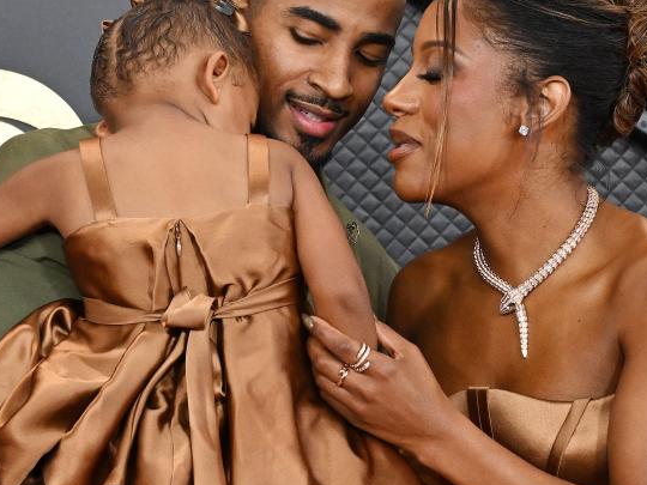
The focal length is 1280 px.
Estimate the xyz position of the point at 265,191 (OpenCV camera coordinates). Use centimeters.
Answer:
(-7, -6, 155)

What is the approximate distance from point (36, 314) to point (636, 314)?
744mm

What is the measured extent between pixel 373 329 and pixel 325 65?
57cm

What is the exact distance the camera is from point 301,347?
158cm

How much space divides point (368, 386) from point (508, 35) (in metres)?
0.54

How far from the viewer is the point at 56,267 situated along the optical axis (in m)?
1.66

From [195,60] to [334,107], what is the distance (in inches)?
15.7

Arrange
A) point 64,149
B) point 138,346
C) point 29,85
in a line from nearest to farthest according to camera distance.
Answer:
point 138,346 < point 64,149 < point 29,85

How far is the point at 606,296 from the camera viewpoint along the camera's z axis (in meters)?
1.66

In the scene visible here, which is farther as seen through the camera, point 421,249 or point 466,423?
point 421,249

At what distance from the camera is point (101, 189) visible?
5.03ft

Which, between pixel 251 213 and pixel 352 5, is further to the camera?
pixel 352 5

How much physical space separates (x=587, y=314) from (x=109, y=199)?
0.63 m

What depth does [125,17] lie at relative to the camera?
1717 millimetres

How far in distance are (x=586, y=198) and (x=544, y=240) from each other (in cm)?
9

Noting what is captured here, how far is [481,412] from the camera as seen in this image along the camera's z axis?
5.60 ft

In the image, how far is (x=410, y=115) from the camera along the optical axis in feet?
5.74

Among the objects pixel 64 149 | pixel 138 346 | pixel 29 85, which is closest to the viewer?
pixel 138 346

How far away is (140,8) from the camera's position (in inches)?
67.2

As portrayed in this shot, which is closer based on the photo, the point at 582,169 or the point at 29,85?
the point at 582,169

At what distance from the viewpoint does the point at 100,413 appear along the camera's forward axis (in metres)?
1.43

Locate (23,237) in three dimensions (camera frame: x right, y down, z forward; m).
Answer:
(-0.38, -0.01, 1.65)

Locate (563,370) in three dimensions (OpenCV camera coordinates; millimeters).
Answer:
(317, 169, 1673)
